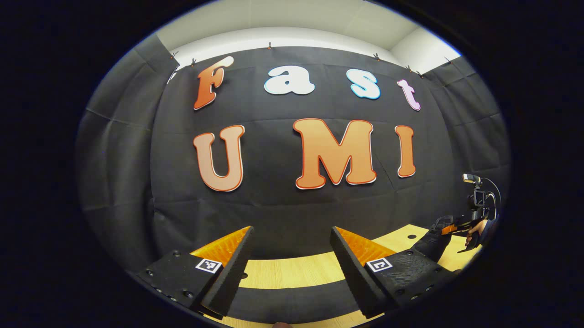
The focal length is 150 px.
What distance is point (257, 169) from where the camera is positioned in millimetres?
582

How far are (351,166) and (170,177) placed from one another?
2.871 feet

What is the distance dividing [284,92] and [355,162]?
18.87 inches

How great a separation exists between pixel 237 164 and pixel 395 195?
2.526 ft

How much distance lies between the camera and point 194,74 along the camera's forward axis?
23.20 inches

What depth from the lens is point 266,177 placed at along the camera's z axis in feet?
1.904

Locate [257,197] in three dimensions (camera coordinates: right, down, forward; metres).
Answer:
(-0.141, 0.140, 0.582)

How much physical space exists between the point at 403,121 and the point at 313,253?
2.920 feet

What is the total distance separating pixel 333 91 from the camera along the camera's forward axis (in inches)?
23.16

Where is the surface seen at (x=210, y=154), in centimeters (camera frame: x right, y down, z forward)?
(-36.8, -6.8, 58.9)

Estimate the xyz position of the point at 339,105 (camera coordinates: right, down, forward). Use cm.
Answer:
(22.2, -32.7, 58.9)

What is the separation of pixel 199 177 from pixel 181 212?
0.812 feet

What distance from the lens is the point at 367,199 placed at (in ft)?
2.021

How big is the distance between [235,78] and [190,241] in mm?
1027

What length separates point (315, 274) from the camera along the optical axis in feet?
1.397

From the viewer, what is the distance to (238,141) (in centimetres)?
58.0

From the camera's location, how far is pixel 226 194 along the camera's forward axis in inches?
23.28

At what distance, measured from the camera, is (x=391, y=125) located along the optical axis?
1.897 feet
